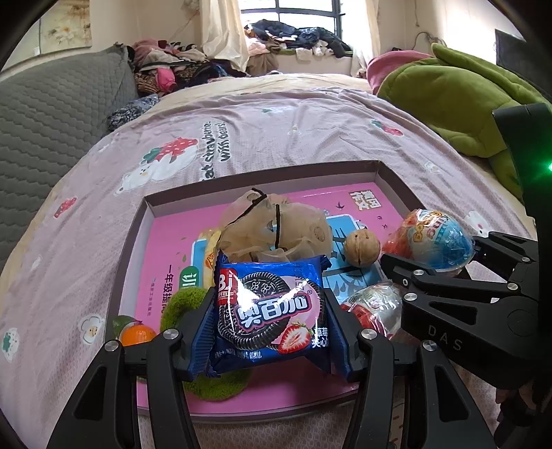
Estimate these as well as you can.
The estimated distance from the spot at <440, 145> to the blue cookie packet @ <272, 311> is 46.0 centimetres.
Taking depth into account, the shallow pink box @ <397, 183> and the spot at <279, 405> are 24.7 centimetres apart.
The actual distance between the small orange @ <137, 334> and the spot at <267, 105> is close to 55.2 centimetres.
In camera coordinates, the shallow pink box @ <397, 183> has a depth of 21.9 centimetres.
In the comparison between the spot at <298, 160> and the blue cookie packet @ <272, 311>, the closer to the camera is the blue cookie packet @ <272, 311>.
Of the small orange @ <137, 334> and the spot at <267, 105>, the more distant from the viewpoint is the spot at <267, 105>.
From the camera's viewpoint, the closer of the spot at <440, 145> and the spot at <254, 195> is the spot at <254, 195>.
